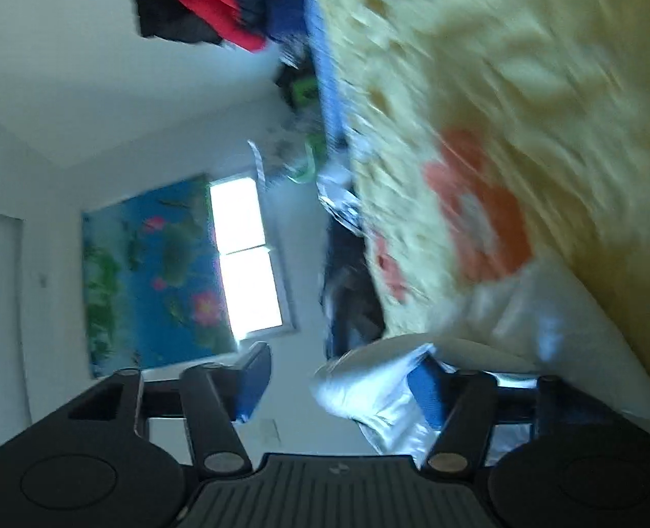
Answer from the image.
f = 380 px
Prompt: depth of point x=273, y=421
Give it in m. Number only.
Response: 2.07

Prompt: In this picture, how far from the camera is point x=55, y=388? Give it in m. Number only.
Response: 2.11

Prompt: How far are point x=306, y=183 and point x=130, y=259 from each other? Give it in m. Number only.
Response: 1.30

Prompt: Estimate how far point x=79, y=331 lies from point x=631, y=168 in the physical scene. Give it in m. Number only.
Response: 2.90

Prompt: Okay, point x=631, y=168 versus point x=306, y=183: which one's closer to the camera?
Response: point x=631, y=168

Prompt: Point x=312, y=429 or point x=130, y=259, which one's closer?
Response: point x=312, y=429

